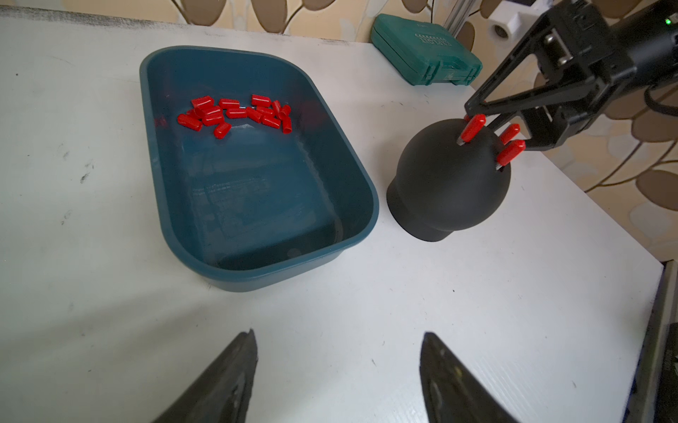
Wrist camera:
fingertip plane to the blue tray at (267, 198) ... 16.9 centimetres
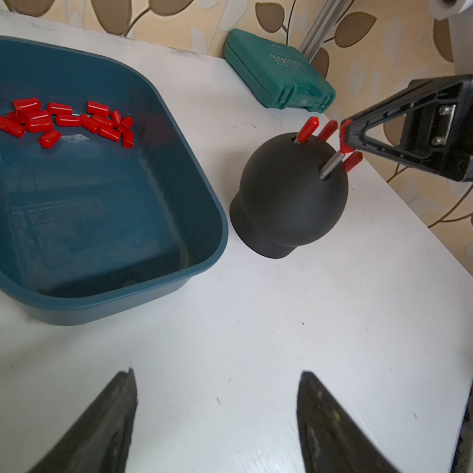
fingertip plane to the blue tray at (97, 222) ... 16.1 centimetres
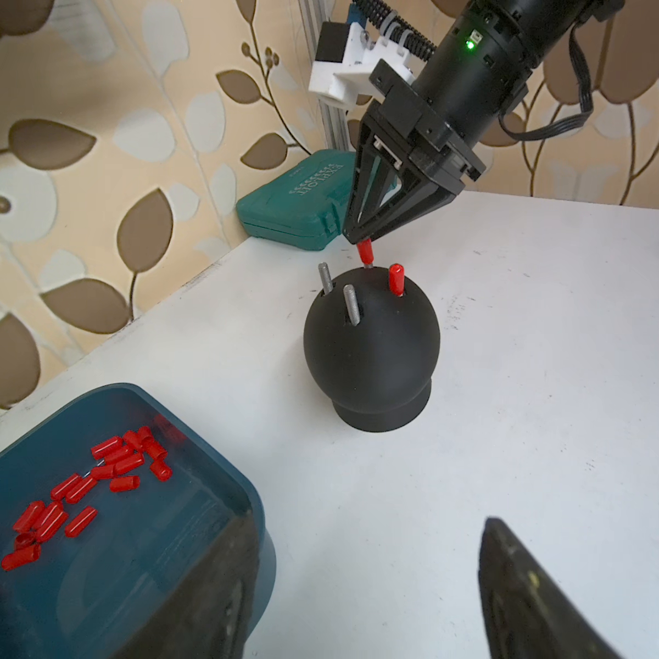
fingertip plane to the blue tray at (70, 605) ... 9.0 centimetres
